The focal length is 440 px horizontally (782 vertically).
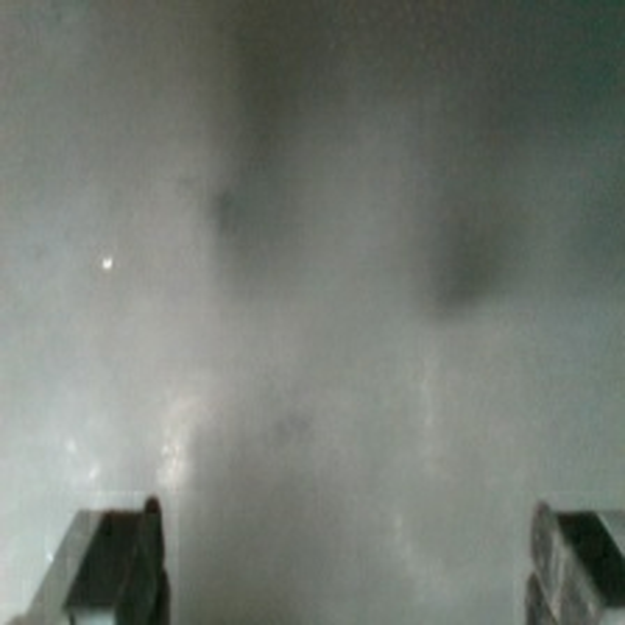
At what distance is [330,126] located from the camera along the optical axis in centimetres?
9.8

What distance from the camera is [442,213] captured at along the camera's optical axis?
10.2 centimetres

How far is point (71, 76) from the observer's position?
96 mm

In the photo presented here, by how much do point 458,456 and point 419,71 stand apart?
0.057 metres

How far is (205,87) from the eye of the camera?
9.6cm

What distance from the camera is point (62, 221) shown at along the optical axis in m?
0.103

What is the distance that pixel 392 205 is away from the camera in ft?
0.334

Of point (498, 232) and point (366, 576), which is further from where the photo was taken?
point (366, 576)

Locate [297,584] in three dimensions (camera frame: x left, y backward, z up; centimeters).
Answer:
(0.6, -12.5, -4.4)

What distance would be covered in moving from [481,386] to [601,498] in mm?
39

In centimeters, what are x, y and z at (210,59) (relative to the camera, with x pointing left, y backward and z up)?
(2.3, -9.5, 3.0)

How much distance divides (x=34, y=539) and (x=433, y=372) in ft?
0.365

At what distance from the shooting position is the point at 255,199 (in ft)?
0.333

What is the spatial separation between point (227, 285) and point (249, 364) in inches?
0.50

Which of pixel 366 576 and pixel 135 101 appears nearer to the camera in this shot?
pixel 135 101

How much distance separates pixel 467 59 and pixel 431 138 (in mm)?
12

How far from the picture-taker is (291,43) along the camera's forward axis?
94mm

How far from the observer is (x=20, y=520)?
121 millimetres

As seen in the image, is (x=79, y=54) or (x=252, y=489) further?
(x=252, y=489)

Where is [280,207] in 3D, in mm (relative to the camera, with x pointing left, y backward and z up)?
(8, -102, 13)

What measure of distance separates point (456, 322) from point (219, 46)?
0.216 feet
